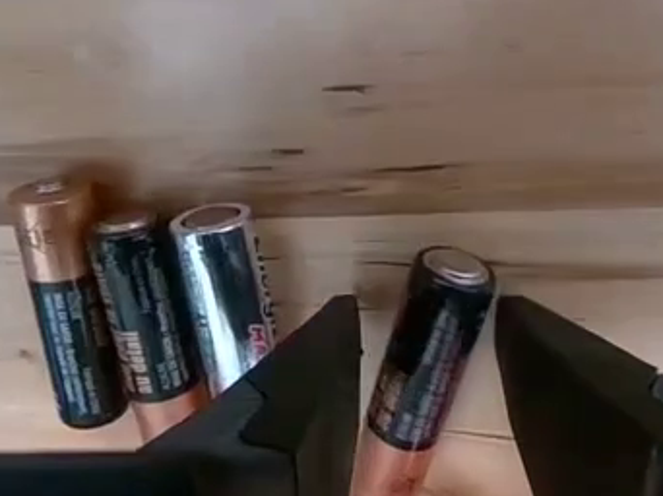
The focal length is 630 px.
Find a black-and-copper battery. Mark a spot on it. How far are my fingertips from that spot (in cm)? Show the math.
Where the fingertips would meet: pixel (442, 321), depth: about 10.9 cm
Black-and-copper battery: pixel (51, 202), depth: about 10.4 cm
Forward = object depth - fingertip depth = 10.4 - 10.9 = -0.5 cm
Right of the fingertips: about -6.5 cm
Down from the fingertips: about -2.0 cm
Straight-line distance = sqrt(forward^2 + right^2 + down^2) = sqrt((-0.5)^2 + (-6.5)^2 + (-2.0)^2) = 6.8 cm
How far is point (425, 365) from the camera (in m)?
0.103
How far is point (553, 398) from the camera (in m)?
0.082
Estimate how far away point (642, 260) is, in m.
0.096
